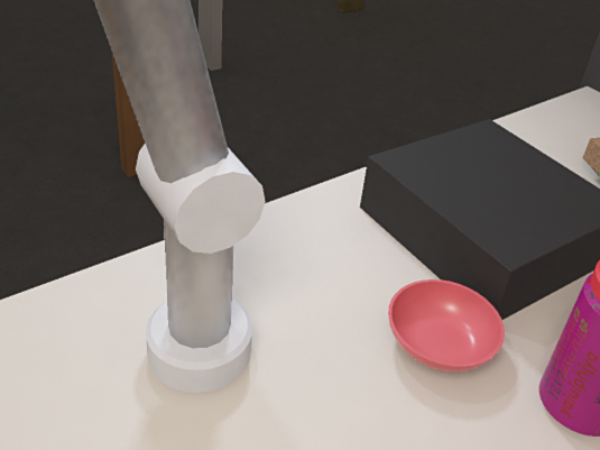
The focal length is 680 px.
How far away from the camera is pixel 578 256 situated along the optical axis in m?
0.652

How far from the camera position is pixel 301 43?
2765 mm

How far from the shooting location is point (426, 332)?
23.94 inches

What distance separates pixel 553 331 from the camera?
2.058ft

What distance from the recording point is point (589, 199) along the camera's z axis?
2.233 ft

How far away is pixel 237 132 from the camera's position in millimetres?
2175

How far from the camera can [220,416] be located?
52.9 cm

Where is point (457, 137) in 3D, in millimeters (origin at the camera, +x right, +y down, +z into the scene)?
(177, -98, 755)

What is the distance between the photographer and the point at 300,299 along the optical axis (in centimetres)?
63.4

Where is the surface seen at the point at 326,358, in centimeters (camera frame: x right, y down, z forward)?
(2.3, 11.3, 58.2)

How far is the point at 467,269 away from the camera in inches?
24.86

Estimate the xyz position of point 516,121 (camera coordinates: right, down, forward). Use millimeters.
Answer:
(304, -145, 940)
